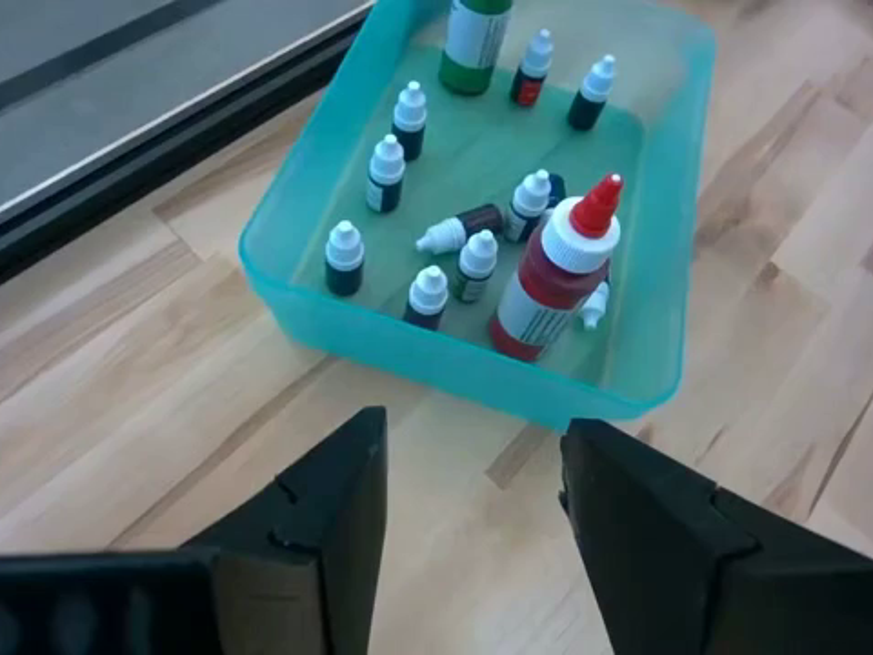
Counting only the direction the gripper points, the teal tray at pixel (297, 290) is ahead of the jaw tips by 12.7 cm.
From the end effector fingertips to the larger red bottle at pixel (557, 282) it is 13.8 cm.
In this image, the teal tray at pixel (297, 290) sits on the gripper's left.
